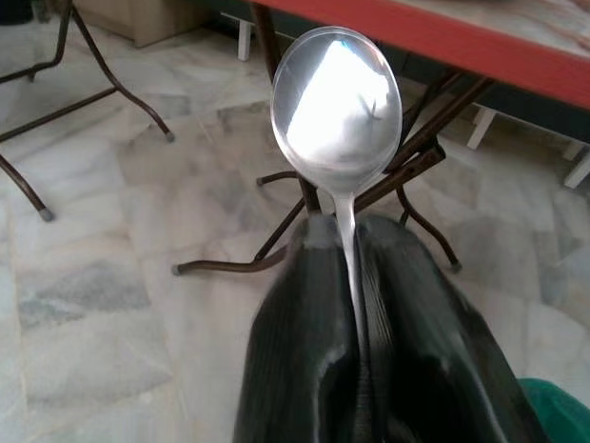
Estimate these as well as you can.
(1) Work out how far the spot at (134, 231) is from the camera's viewpoint.
Solution: 101.0 cm
(2) Work out how far the steel spoon at (337, 112) is from the camera's viewpoint.
Solution: 11.8 cm
(3) Work out how far the spot at (551, 65) is from the camera's viewpoint.
Solution: 16.6 cm
(4) Work out how far the spot at (442, 22) is from the camera's viewpoint.
Solution: 17.2 cm
(5) Work out how far the spot at (163, 245) is from the camera's viewpoint.
Solution: 99.2 cm
(6) Work out how far the spot at (100, 423) is from the camera's viewpoint.
Solution: 69.0 cm
